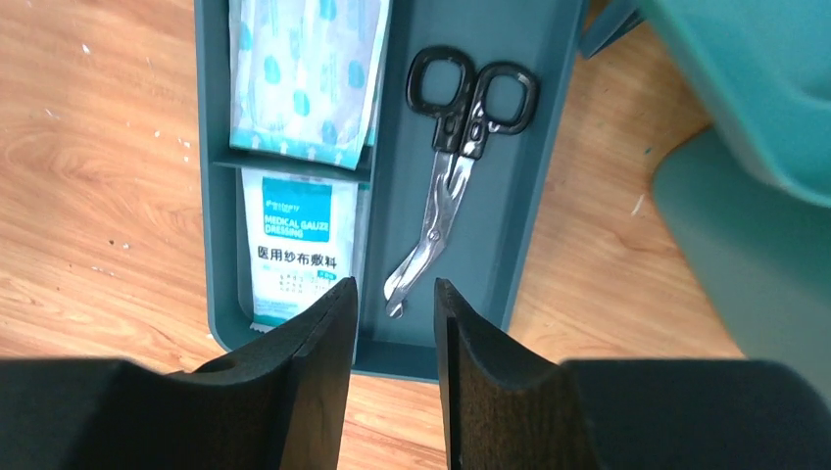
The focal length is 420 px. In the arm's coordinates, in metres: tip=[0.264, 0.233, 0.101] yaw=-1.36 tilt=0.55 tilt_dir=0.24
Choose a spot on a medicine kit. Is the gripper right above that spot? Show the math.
Medicine kit: pixel (399, 210)
Going straight down, the gripper lands at: (404, 221)
Gap right in the image ≈ -0.003 m
Gap up in the image ≈ 0.007 m
Image right, in the arm's axes = (cos(yaw), sin(yaw)) = (cos(-1.36), sin(-1.36)) = (0.209, -0.978)
Image up, in the arm's axes = (-sin(yaw), cos(yaw)) = (0.978, 0.209)
Move = gap right · image right + gap up · image up = -0.003 · (0.209, -0.978) + 0.007 · (0.978, 0.209) = (0.006, 0.004) m
Goal = tip + move = (0.264, 0.233) + (0.006, 0.004) = (0.270, 0.237) m
Distance to move = √(0.006² + 0.004²) = 0.007 m
Lined up (within 0.02 m)? 0.007 < 0.02, so yes
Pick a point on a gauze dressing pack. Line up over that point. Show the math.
Gauze dressing pack: pixel (298, 206)
Going straight down, the gripper lands at: (404, 221)
Gap right in the image ≈ -0.053 m
Gap up in the image ≈ 0.012 m
Image right, in the arm's axes = (cos(yaw), sin(yaw)) = (cos(-1.36), sin(-1.36)) = (0.209, -0.978)
Image up, in the arm's axes = (-sin(yaw), cos(yaw)) = (0.978, 0.209)
Move = gap right · image right + gap up · image up = -0.053 · (0.209, -0.978) + 0.012 · (0.978, 0.209) = (0.001, 0.054) m
Goal = tip + move = (0.264, 0.233) + (0.001, 0.054) = (0.265, 0.287) m
Distance to move = √(0.001² + 0.054²) = 0.054 m
Already lined up (within 0.02 m)? 0.054 ≥ 0.02, so no
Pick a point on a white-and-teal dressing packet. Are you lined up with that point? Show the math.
White-and-teal dressing packet: pixel (310, 41)
Going straight down, the gripper lands at: (404, 221)
Gap right in the image ≈ -0.041 m
Gap up in the image ≈ 0.089 m
Image right, in the arm's axes = (cos(yaw), sin(yaw)) = (cos(-1.36), sin(-1.36)) = (0.209, -0.978)
Image up, in the arm's axes = (-sin(yaw), cos(yaw)) = (0.978, 0.209)
Move = gap right · image right + gap up · image up = -0.041 · (0.209, -0.978) + 0.089 · (0.978, 0.209) = (0.078, 0.059) m
Goal = tip + move = (0.264, 0.233) + (0.078, 0.059) = (0.342, 0.292) m
Distance to move = √(0.078² + 0.059²) = 0.098 m
Lined up (within 0.02 m)? 0.098 ≥ 0.02, so no
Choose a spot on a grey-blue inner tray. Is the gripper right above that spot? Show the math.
Grey-blue inner tray: pixel (503, 29)
Going straight down, the gripper lands at: (404, 221)
Gap right in the image ≈ 0.047 m
Gap up in the image ≈ 0.094 m
Image right, in the arm's axes = (cos(yaw), sin(yaw)) = (cos(-1.36), sin(-1.36)) = (0.209, -0.978)
Image up, in the arm's axes = (-sin(yaw), cos(yaw)) = (0.978, 0.209)
Move = gap right · image right + gap up · image up = 0.047 · (0.209, -0.978) + 0.094 · (0.978, 0.209) = (0.102, -0.026) m
Goal = tip + move = (0.264, 0.233) + (0.102, -0.026) = (0.366, 0.207) m
Distance to move = √(0.102² + (-0.026)²) = 0.105 m
Lined up (within 0.02 m)? 0.105 ≥ 0.02, so no
